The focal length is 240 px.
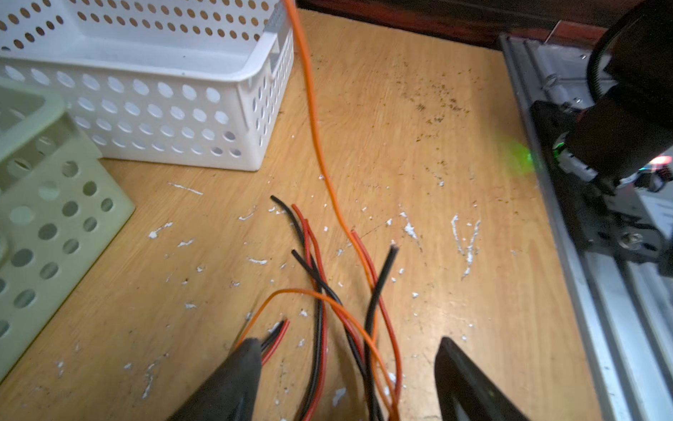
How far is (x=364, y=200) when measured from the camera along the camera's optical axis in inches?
8.17

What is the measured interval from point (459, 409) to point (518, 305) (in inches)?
5.10

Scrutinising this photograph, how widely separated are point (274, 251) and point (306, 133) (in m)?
0.127

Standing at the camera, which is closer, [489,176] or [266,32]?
[266,32]

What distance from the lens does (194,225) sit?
18.5cm

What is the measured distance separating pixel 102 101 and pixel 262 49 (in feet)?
0.354

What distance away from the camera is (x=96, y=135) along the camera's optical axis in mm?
189

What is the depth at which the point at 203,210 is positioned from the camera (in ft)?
0.631

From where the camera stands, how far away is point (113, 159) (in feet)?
0.708

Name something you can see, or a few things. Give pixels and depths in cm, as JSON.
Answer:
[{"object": "white basket", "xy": [247, 124], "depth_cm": 17.7}]

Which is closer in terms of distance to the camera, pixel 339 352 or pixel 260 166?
pixel 339 352

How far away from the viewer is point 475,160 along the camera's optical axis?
0.245 metres

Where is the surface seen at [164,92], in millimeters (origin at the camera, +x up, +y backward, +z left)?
(69, -157, 107)

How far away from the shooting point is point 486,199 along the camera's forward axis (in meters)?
0.217

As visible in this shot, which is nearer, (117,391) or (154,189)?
(117,391)

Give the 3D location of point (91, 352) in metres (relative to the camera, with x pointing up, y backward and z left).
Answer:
(-0.074, -0.138, 0.136)

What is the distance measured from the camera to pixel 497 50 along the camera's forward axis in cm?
41.6

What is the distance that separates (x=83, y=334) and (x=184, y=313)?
53 millimetres
